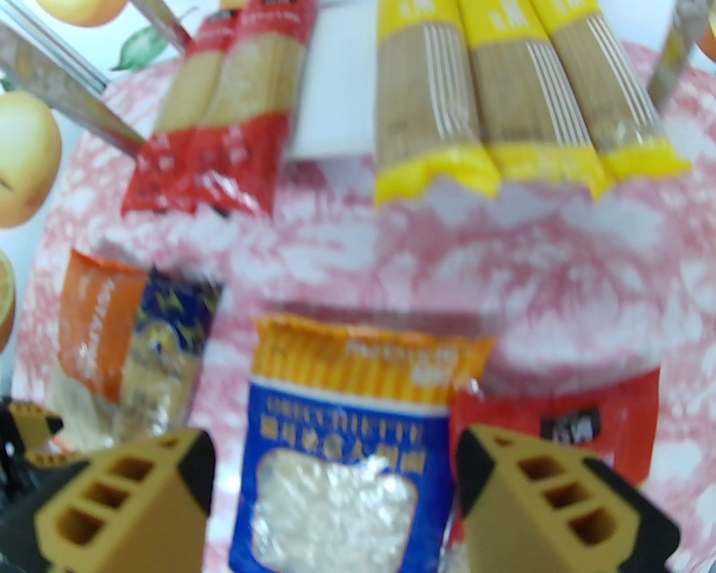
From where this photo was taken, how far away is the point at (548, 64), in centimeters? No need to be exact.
20 cm
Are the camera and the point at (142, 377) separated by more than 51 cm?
no
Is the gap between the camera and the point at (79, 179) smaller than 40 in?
yes
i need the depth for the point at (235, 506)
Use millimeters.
280 mm
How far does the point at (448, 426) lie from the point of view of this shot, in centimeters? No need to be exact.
21 cm
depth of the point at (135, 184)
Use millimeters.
286 mm
